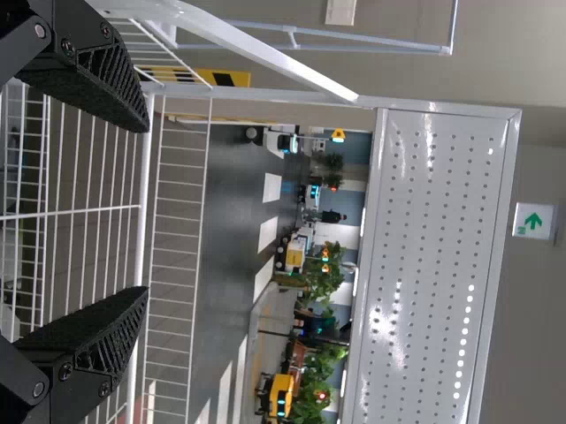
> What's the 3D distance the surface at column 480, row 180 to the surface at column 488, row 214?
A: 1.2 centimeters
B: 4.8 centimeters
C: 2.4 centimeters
B
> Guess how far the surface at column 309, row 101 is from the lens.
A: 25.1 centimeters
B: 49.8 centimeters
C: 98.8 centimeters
B
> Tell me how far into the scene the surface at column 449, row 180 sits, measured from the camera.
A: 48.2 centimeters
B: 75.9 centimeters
A
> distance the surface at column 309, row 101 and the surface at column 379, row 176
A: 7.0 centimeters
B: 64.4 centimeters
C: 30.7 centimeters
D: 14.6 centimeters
D
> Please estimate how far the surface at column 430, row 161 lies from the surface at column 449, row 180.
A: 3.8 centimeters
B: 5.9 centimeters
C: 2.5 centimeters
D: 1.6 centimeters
A
